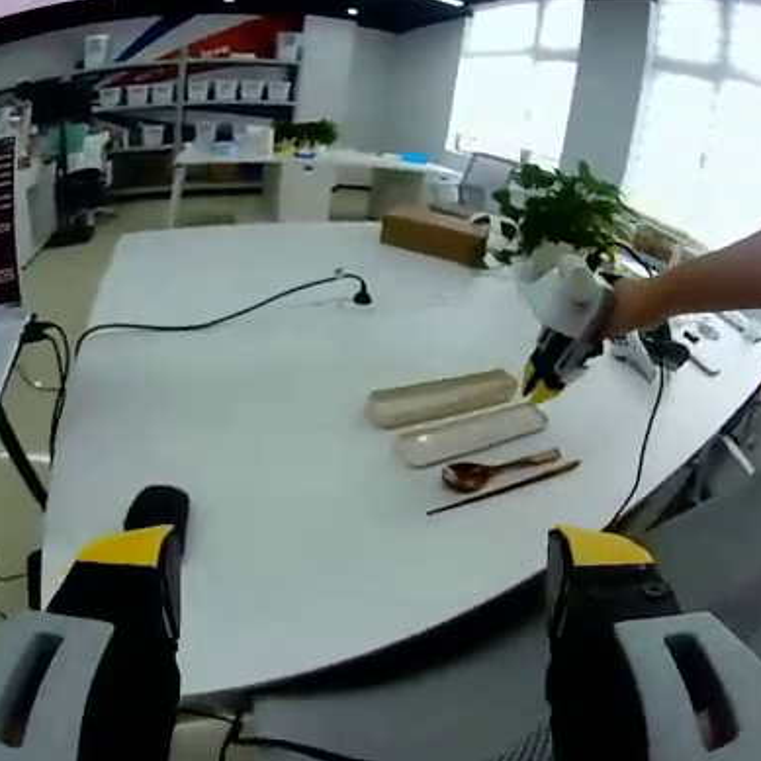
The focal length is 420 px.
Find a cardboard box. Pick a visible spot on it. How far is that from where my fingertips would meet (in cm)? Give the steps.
Where the fingertips would meet: pixel (375, 504), depth ~ 12.4 cm
Cardboard box: pixel (423, 231), depth ~ 114.9 cm
Ahead = object depth - fingertip depth = 114.9 - 12.4 = 102.5 cm
Right of the fingertips ~ 11.6 cm
Down from the fingertips ~ -37.1 cm
Total distance = sqrt(ahead**2 + right**2 + down**2) = sqrt(102.5**2 + 11.6**2 + (-37.1)**2) = 109.6 cm
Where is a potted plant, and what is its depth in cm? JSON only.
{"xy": [562, 212], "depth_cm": 106.5}
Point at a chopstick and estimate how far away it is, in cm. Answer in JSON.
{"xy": [562, 468], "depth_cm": 49.4}
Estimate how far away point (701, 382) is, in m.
0.76
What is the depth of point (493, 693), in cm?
25.5
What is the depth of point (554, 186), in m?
1.10
